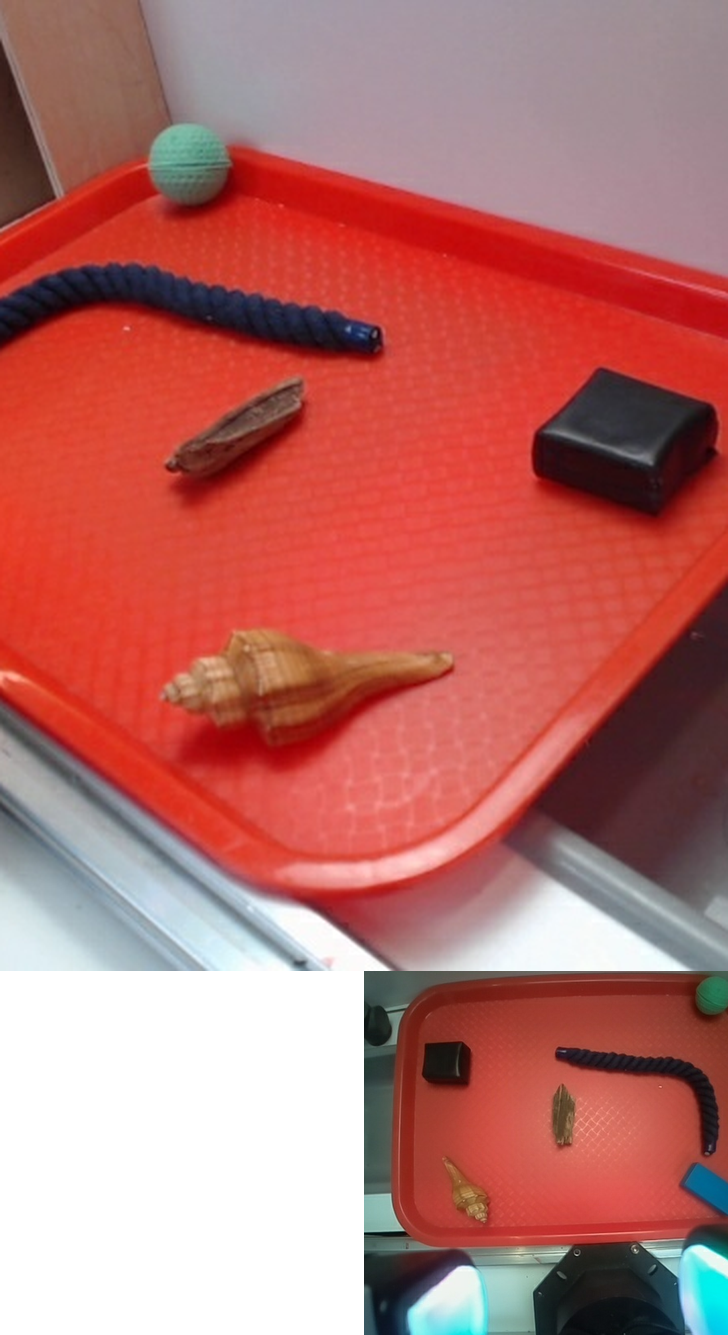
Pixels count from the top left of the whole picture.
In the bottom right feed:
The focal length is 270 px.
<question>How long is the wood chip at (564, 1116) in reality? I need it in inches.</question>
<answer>approx. 2.5 inches</answer>
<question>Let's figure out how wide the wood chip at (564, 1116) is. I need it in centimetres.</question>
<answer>approx. 2.4 centimetres</answer>
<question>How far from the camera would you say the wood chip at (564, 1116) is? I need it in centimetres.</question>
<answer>approx. 28.2 centimetres</answer>
